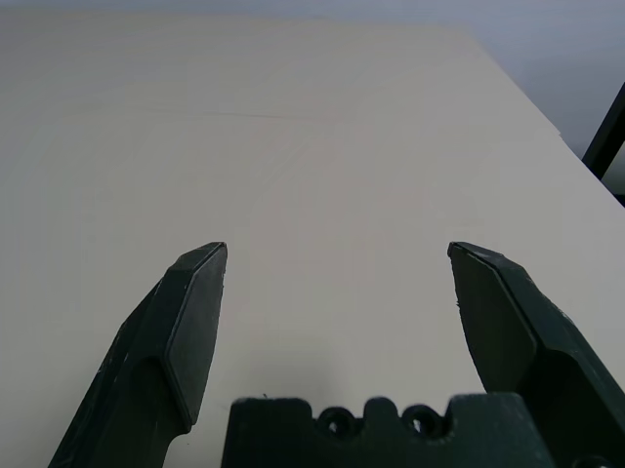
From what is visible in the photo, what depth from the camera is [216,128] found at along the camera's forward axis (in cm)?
41.1

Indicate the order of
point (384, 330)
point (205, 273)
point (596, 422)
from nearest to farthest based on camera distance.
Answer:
1. point (596, 422)
2. point (205, 273)
3. point (384, 330)

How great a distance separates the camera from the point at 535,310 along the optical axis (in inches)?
3.29

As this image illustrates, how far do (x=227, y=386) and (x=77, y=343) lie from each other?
0.092 m

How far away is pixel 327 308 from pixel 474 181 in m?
0.197

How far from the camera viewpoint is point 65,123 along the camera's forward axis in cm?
42.0

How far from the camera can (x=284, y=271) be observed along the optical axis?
261 millimetres

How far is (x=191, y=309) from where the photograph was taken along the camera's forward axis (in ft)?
0.298

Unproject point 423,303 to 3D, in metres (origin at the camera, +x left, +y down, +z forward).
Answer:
(-0.076, 0.044, 0.241)

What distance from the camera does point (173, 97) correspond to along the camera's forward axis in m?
0.470

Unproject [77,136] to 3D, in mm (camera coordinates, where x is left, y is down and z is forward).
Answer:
(236, -103, 398)

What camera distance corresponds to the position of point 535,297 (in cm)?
8.8

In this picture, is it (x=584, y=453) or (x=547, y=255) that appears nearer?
(x=584, y=453)

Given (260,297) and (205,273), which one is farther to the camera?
(260,297)

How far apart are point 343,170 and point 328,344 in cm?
18.3

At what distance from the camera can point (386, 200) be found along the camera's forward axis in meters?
0.321

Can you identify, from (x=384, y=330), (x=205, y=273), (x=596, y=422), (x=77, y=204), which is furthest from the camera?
(x=77, y=204)

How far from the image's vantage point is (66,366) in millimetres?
206

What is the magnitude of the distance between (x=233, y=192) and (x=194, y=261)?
0.753 feet

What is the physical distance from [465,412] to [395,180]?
11.76 inches

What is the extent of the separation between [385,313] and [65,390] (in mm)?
180

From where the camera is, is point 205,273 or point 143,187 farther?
point 143,187

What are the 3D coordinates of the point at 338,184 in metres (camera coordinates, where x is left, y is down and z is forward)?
(-0.031, -0.044, 0.336)
